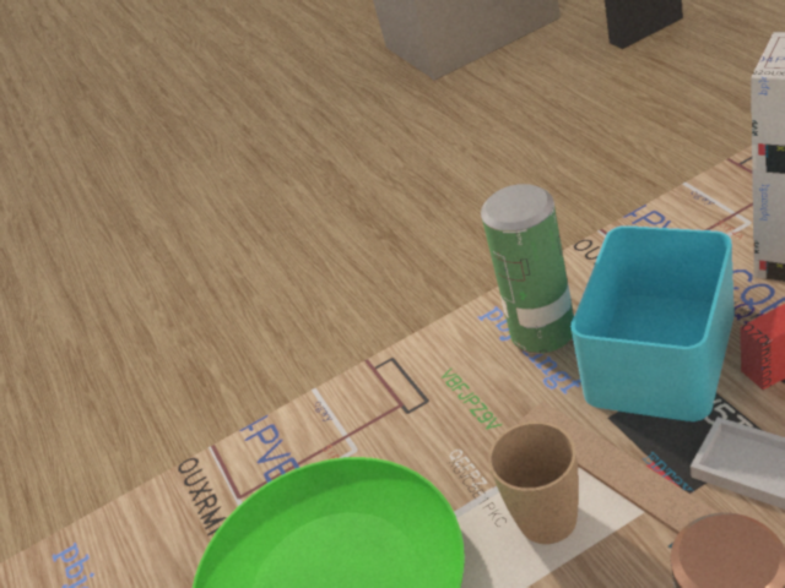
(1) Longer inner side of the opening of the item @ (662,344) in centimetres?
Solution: 12
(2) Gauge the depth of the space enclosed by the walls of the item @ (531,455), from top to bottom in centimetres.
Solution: 7
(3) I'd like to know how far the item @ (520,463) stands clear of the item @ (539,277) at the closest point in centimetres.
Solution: 12
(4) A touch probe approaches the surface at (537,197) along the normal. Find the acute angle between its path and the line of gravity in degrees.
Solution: 1
